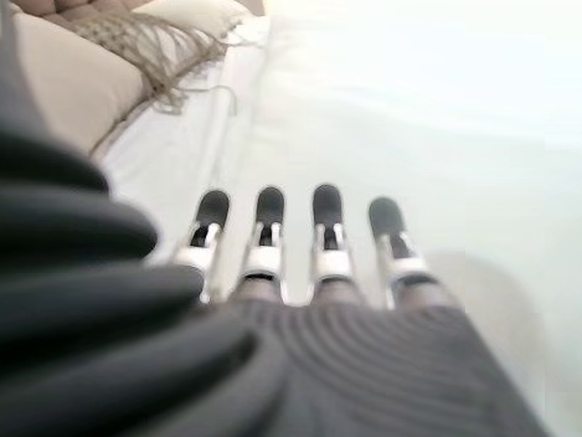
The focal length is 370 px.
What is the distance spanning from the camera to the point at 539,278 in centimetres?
29.3

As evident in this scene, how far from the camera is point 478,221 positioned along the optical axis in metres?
0.339

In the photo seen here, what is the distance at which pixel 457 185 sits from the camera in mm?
372

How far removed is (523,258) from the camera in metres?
0.306

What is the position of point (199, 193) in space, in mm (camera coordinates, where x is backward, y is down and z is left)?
(-481, -35, 119)

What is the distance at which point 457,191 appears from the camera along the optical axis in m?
0.368

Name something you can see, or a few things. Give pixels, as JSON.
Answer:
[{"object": "duvet", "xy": [506, 140]}]

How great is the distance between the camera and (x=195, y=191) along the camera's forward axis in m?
0.487

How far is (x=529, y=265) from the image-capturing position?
30.1cm

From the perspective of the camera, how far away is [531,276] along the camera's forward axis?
0.969 feet
